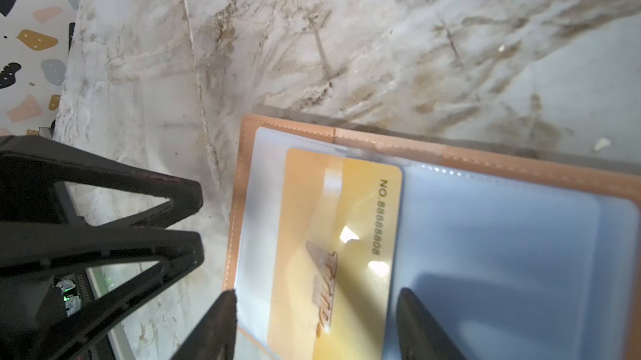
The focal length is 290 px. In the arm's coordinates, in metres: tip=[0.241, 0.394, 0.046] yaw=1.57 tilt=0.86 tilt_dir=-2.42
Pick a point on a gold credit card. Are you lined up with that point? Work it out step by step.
Gold credit card: pixel (341, 195)
Spot straight below the gripper: (352, 287)
Offset right in the image ≈ -0.004 m
Offset up in the image ≈ 0.033 m
Image right, in the arm's axes = (cos(yaw), sin(yaw)) = (cos(1.57), sin(1.57)) = (0.001, 1.000)
Image up, in the arm's axes = (-sin(yaw), cos(yaw)) = (-1.000, 0.001)
Move = offset right × image right + offset up × image up = -0.004 × (0.001, 1.000) + 0.033 × (-1.000, 0.001) = (-0.033, -0.004) m
Goal = tip + move = (0.241, 0.394) + (-0.033, -0.004) = (0.208, 0.390) m
Length of the move = √((-0.033)² + (-0.004)²) = 0.033 m
Lined up (within 0.02 m)? 0.033 ≥ 0.02, so no
